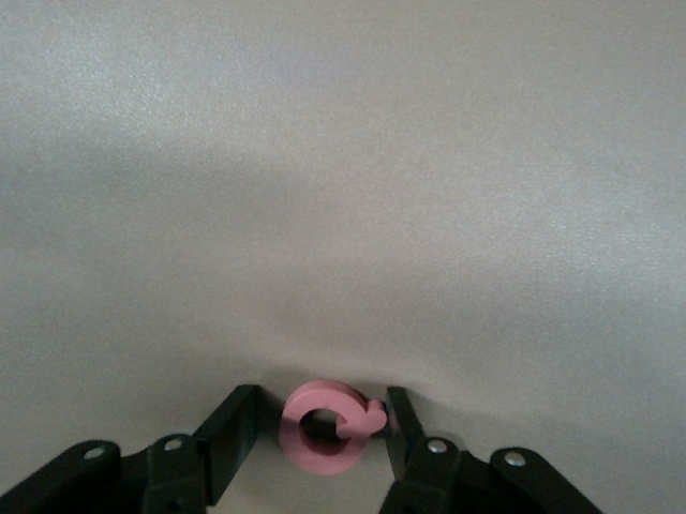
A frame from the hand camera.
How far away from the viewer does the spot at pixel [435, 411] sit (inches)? 6.0 inches
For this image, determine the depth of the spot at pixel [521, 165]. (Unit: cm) 14.0 centimeters
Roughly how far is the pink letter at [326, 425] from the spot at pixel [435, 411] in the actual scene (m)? 0.040 meters
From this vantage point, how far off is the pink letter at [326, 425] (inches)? 5.9 inches
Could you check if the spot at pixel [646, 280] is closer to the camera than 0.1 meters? no
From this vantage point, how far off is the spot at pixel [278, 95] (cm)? 13.7 centimeters
